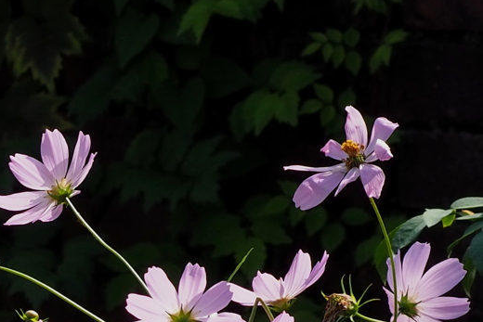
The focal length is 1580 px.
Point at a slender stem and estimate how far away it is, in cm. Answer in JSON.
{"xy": [104, 243], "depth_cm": 94.5}
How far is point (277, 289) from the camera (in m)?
0.991
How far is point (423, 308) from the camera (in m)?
0.972
